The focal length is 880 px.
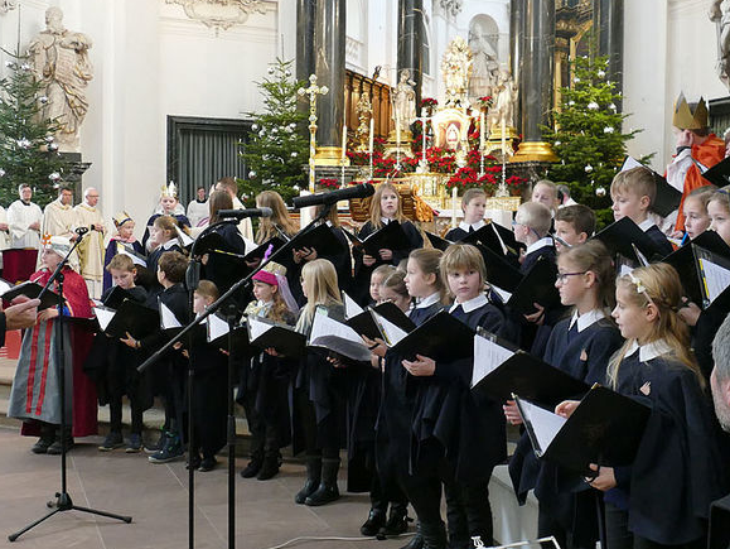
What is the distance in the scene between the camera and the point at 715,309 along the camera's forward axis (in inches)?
116

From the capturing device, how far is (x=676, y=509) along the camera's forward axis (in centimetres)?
273

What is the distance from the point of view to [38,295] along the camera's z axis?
15.2ft

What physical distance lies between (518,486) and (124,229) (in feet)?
22.6

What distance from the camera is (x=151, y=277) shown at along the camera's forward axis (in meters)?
7.37

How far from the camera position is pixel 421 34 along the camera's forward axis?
653 inches

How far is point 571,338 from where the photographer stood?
3541mm

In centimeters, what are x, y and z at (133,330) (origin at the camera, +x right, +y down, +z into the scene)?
(-167, 40, 644)

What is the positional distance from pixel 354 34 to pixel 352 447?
51.7 ft

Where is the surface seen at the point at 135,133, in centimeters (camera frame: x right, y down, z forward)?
(-417, -258, 1627)

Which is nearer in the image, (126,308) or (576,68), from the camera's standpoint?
(126,308)

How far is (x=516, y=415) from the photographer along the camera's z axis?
3.39m

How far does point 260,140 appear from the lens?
1523 centimetres

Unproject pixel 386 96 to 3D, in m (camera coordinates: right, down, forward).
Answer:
(0.47, -3.79, 18.75)

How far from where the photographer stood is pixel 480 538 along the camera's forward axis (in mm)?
4118

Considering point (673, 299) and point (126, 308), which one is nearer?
point (673, 299)

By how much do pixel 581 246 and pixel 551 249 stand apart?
1478mm

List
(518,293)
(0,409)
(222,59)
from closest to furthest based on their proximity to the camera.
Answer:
(518,293) → (0,409) → (222,59)

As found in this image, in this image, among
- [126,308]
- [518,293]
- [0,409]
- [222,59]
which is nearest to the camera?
[518,293]

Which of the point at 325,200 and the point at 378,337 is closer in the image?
the point at 325,200

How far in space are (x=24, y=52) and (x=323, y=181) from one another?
207 inches

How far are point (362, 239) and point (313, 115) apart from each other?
8240mm

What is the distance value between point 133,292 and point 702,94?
11.1 meters
